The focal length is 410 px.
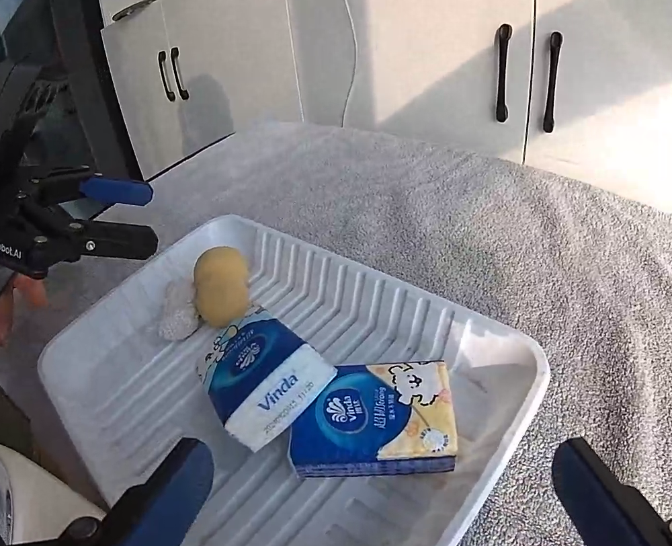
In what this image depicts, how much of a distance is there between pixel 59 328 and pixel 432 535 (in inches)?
13.29

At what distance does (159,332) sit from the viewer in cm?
25.8

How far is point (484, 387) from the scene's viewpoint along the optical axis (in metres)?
0.205

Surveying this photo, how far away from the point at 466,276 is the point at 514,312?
0.046 m

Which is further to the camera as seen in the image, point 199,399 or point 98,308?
point 98,308

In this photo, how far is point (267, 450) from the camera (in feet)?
0.643

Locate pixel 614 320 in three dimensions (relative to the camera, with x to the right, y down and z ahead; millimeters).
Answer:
(182, 27, 224)

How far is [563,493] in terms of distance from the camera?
0.082 m

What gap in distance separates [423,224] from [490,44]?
0.289m

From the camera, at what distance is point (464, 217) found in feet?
1.117

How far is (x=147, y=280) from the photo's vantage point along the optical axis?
0.960 feet

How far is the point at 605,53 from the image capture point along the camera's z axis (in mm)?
342

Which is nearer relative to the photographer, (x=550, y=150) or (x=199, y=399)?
(x=199, y=399)

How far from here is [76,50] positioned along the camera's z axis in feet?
3.021

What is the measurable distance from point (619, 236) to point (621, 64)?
22.2 centimetres

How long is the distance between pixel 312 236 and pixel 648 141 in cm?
39.9

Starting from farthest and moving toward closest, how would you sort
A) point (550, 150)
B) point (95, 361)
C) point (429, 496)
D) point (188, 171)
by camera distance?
point (188, 171) → point (550, 150) → point (95, 361) → point (429, 496)

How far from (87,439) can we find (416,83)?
55.0 centimetres

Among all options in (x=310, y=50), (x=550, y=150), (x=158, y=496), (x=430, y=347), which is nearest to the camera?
(x=158, y=496)

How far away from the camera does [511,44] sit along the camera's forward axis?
1.349 feet

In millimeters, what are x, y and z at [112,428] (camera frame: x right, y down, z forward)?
(-143, 91, 217)

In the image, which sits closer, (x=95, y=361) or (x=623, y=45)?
(x=95, y=361)

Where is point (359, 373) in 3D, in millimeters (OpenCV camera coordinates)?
(11, 48, 195)
